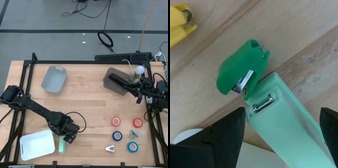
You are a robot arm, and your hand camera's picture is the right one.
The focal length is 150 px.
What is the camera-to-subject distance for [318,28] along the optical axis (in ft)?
0.324

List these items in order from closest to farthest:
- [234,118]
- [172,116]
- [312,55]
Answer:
[234,118]
[312,55]
[172,116]

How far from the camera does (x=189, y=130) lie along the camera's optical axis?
139 millimetres

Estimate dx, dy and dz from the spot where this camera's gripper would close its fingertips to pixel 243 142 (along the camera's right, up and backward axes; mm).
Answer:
(-31, -39, -46)

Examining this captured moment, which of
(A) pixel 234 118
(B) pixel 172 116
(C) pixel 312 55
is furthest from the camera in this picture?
(B) pixel 172 116

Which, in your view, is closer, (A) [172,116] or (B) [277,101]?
(B) [277,101]

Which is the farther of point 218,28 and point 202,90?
point 202,90

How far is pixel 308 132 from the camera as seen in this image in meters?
0.095

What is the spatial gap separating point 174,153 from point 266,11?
8.6 centimetres

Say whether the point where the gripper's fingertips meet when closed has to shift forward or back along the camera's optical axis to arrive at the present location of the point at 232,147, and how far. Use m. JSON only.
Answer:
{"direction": "back", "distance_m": 0.028}

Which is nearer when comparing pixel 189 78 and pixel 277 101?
pixel 277 101

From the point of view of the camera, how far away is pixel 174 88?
0.391 feet

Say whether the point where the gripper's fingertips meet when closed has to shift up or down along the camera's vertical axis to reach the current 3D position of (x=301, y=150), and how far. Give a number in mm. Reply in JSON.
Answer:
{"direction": "down", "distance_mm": 25}

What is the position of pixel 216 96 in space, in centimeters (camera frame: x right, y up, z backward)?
(-2.9, -1.0, -12.5)

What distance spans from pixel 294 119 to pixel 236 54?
2.18 inches

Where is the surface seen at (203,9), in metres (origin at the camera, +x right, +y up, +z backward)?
(-0.029, 0.043, -0.091)

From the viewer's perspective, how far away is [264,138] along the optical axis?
9.8 cm

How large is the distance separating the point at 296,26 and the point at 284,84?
1.65 inches

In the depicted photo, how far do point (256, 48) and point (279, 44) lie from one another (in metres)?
0.022

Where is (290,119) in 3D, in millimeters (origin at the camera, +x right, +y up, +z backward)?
(23, -22, -92)

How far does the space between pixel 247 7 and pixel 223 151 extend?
0.080 meters

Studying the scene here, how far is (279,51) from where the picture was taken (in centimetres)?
10.6

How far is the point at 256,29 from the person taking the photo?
0.098m

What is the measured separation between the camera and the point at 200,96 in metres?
0.124

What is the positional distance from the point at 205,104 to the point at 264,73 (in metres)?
0.056

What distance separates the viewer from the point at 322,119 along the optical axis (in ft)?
0.319

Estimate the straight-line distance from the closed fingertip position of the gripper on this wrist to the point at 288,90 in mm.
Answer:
18
